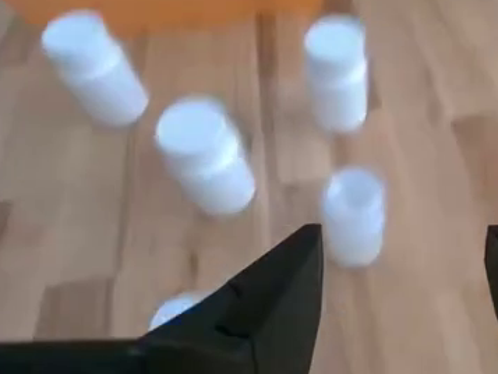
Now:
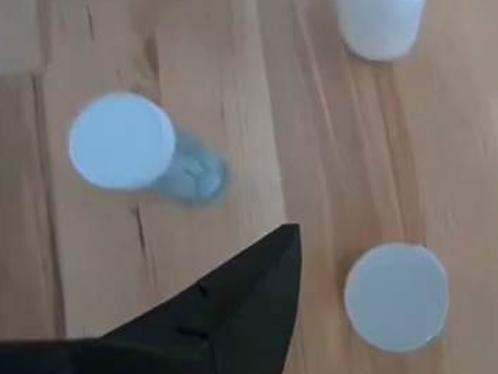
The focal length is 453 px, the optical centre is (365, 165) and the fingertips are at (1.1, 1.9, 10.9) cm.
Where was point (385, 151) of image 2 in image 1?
[358, 334]
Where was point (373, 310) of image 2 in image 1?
out of view
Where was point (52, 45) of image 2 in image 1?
[124, 258]
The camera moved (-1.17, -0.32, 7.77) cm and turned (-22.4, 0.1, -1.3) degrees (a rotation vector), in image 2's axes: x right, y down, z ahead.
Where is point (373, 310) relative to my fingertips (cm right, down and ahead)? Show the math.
Same point in image 1: out of view, so can't triangulate
Depth by eye ≈ 11.1 cm
Right of the camera = (x − centre x) × depth ÷ focal length = (373 − 365) × 11.1 ÷ 453 = 0.2 cm
Down from the camera = (y − centre y) × depth ÷ focal length = (310 − 165) × 11.1 ÷ 453 = 3.6 cm
From the fingertips = (right, down, depth) − fingertips = (0.2, 3.6, 11.1) − (1.1, 1.9, 10.9) = (-0.9, 1.7, 0.2) cm
Between the fingers? maybe
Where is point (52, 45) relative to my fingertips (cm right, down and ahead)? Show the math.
Same point in image 1: (124, 258)
Lens distortion: small
With the camera's turn undone = (124, 258) rotated by (22.4, -0.1, 1.3) degrees = (123, 73)
Disparity in x = 123 − 52 = 71 px
Pixels from centre = 123 − 365 = -242 px
Depth = (focal length × move right − pixels from centre × move ahead) ÷ disparity = (453 × (-1.17) − (-242) × 7.77) ÷ 71 = (-530.01 − (-1880.34)) ÷ 71 = 1350.33 ÷ 71 = 19.0 cm
Right of the camera ≈ -13.3 cm
Down from the camera ≈ -5.1 cm
From the fingertips = (right, down, depth) − fingertips = (-13.3, -5.1, 19.0) − (1.1, 1.9, 10.9) = (-14.4, -7.0, 8.1) cm
Between the fingers? no
